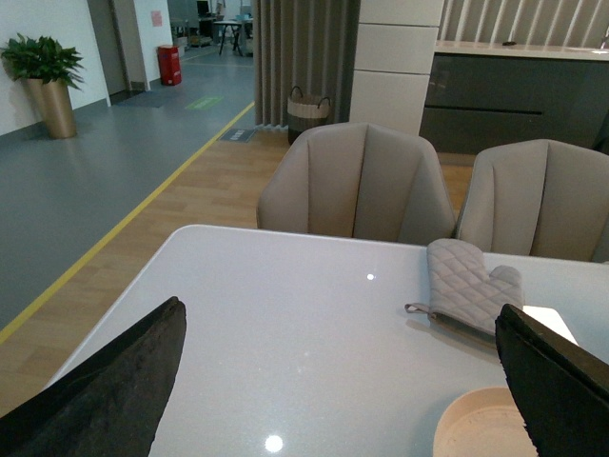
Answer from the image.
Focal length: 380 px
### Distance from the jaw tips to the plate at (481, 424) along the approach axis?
About 18.6 centimetres along the axis.

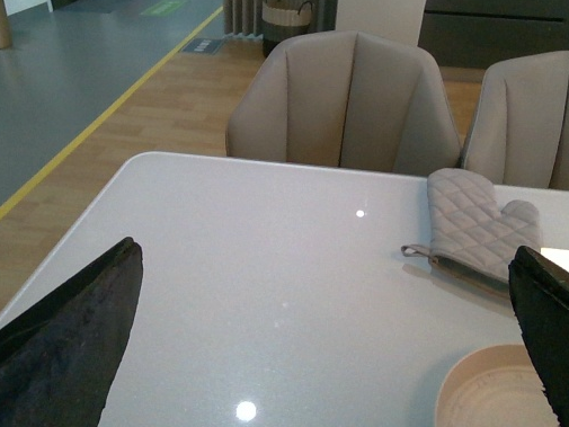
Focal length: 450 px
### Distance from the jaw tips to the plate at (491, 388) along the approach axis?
About 18.6 centimetres along the axis.

